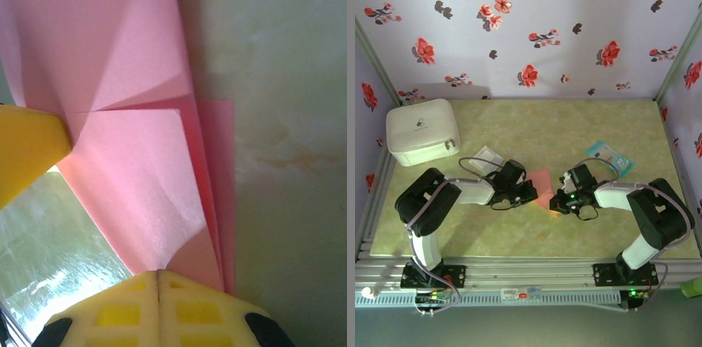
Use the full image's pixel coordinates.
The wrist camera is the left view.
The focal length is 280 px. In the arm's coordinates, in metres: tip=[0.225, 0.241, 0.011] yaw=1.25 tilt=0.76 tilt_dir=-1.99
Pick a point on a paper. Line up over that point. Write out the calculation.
Paper: at (151, 188)
Where the gripper would land: (162, 280)
Offset right in the picture ≈ -0.002 m
Offset up in the picture ≈ 0.033 m
Picture right, in the arm's axes = (cos(yaw), sin(yaw)) = (cos(1.25), sin(1.25)) = (0.315, 0.949)
Picture up, in the arm's axes = (-sin(yaw), cos(yaw)) = (-0.949, 0.315)
Move = offset right · picture right + offset up · picture up = -0.002 · (0.315, 0.949) + 0.033 · (-0.949, 0.315) = (-0.032, 0.008) m
Target = tip + move = (0.225, 0.241) + (-0.032, 0.008) = (0.193, 0.249) m
Distance to move = √((-0.032)² + 0.008²) = 0.033 m
Lined up before the move (within 0.02 m)? 0.033 ≥ 0.02, so no
